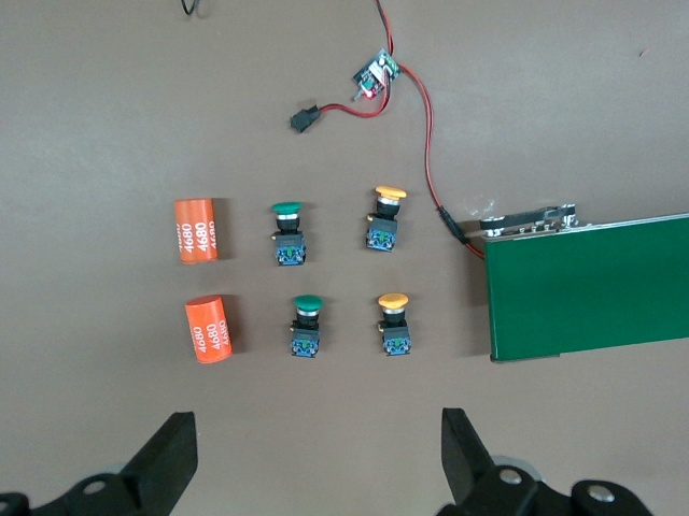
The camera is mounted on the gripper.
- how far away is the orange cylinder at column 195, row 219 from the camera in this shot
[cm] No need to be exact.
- The distance from the camera to the orange cylinder at column 195, row 219 is 51 cm.
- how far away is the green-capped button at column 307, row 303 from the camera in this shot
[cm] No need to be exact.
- The distance from the camera to the green-capped button at column 307, row 303 is 54 cm.
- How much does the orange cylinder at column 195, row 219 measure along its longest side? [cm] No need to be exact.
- The maximum extent of the orange cylinder at column 195, row 219 is roughly 8 cm.
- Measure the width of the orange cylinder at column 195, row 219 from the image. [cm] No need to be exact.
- The real width of the orange cylinder at column 195, row 219 is roughly 4 cm.
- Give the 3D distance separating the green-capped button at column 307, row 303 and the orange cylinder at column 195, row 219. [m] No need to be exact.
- A straight line from the green-capped button at column 307, row 303 to the orange cylinder at column 195, row 219 would be 0.17 m long.
